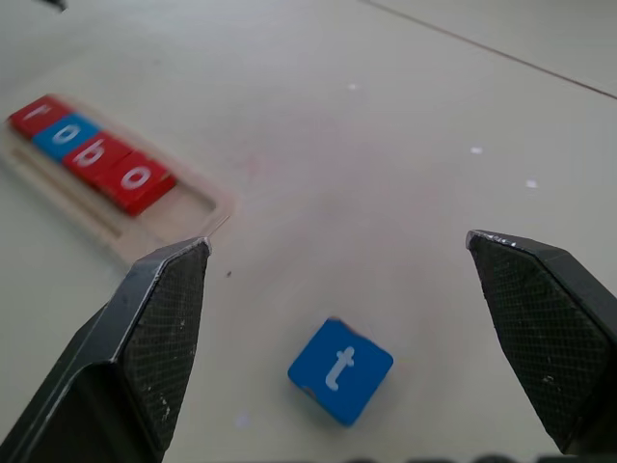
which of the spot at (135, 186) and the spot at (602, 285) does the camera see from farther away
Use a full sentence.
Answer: For the spot at (135, 186) versus the spot at (602, 285), the deeper object is the spot at (135, 186).
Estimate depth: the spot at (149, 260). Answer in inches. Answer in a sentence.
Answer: The distance from the camera to the spot at (149, 260) comes out to 3.0in.
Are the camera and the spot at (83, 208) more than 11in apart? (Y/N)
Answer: N
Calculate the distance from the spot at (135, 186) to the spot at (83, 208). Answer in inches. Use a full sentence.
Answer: Measured in 3D, the distance from the spot at (135, 186) to the spot at (83, 208) is 1.2in.
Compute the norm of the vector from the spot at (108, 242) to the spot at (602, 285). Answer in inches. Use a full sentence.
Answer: As the crow flies, the spot at (108, 242) to the spot at (602, 285) is 7.7in.
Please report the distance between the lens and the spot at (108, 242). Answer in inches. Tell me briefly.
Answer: Measured from the camera, the spot at (108, 242) is 7.5in away.
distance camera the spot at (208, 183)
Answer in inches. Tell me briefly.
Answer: The spot at (208, 183) is at a depth of 8.4in.
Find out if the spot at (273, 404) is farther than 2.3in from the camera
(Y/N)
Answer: Y
